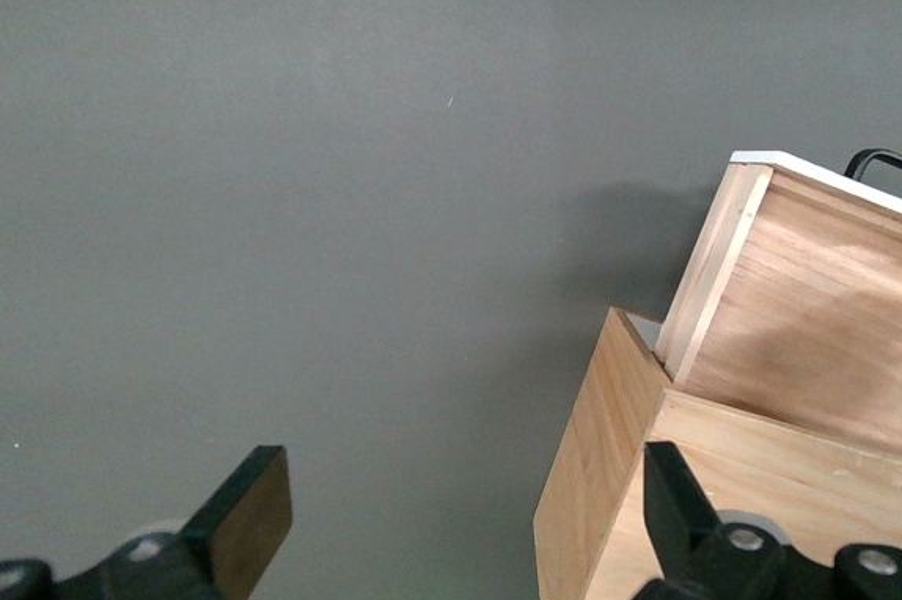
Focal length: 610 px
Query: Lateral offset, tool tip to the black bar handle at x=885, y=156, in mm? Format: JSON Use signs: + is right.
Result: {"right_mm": 287}
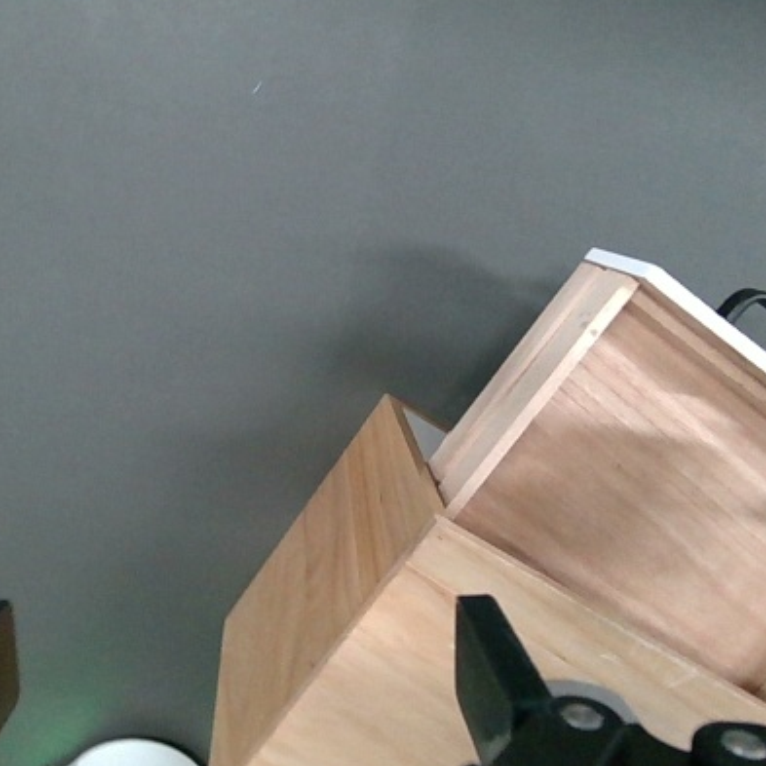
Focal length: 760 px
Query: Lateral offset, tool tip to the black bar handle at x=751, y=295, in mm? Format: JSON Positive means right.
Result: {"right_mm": 286}
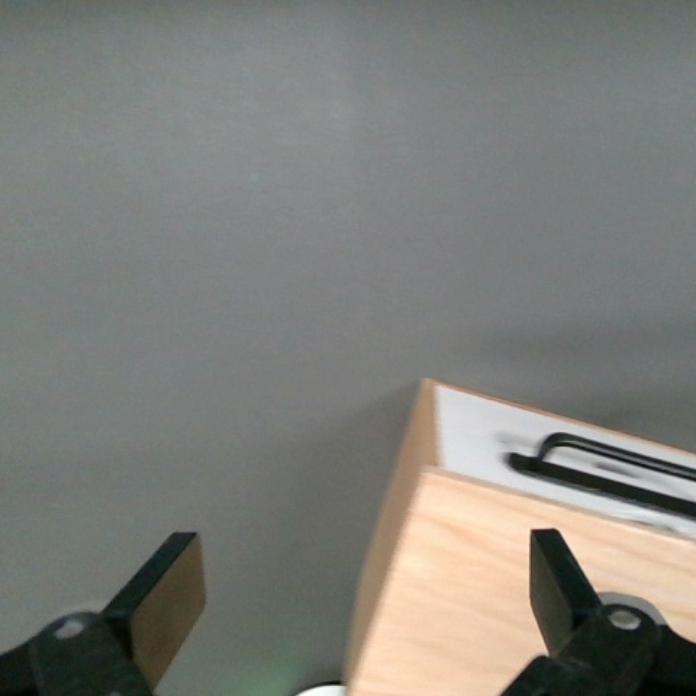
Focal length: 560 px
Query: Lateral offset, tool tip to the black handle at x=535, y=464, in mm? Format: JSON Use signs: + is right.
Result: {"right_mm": 110}
